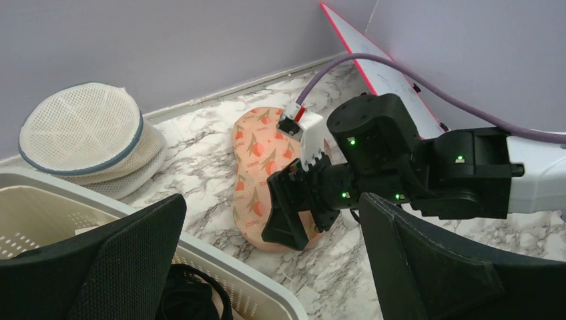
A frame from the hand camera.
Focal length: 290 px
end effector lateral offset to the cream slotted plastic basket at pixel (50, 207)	Left 24cm
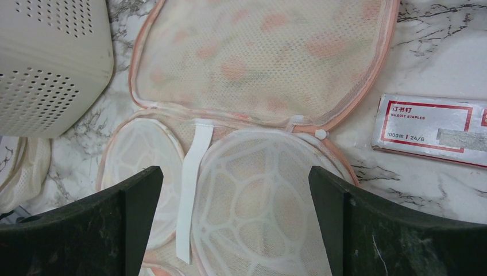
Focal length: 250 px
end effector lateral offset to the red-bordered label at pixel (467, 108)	Right 14cm
